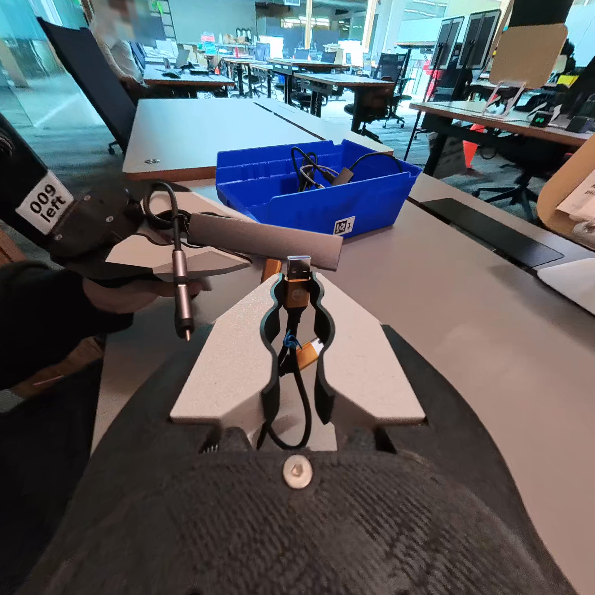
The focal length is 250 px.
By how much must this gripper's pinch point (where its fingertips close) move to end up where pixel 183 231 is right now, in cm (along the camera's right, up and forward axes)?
(-8.1, 3.2, 2.5)

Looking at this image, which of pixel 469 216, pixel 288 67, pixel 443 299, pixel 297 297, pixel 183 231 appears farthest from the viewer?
pixel 288 67

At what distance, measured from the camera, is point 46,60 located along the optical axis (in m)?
4.200

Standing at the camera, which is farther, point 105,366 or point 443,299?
point 443,299

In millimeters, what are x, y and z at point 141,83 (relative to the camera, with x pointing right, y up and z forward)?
(-1453, 1990, 2325)

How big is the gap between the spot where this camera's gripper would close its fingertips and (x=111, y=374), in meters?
0.220

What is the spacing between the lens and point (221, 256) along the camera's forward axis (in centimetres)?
16.5

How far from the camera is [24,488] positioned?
0.659 ft

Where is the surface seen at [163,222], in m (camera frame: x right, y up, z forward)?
(-0.102, 0.057, 0.189)

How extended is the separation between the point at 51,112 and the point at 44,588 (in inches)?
257.61

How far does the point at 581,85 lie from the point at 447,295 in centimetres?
287.6

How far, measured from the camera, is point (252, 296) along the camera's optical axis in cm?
10.9

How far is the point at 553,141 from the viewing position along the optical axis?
1.211m

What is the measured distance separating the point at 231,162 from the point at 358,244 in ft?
0.883

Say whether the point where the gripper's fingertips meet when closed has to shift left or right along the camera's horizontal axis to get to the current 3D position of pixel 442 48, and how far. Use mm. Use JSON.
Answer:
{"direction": "right", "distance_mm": 1279}

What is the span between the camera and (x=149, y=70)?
2461mm

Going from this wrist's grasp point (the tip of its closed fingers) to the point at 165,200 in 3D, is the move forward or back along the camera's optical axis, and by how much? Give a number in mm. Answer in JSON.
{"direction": "forward", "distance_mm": 40}

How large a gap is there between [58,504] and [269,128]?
108.8 centimetres

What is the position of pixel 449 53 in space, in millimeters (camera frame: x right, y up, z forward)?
(1310, 2106, 2152)

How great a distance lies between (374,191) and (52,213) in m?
0.379

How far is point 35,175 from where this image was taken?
0.171 metres

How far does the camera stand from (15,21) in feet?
12.228

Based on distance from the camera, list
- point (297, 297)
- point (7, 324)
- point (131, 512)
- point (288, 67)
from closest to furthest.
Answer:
point (131, 512) < point (297, 297) < point (7, 324) < point (288, 67)

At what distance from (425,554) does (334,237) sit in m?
0.138

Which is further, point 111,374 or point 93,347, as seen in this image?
point 93,347

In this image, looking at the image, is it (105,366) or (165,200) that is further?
(105,366)

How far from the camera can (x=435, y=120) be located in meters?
1.798
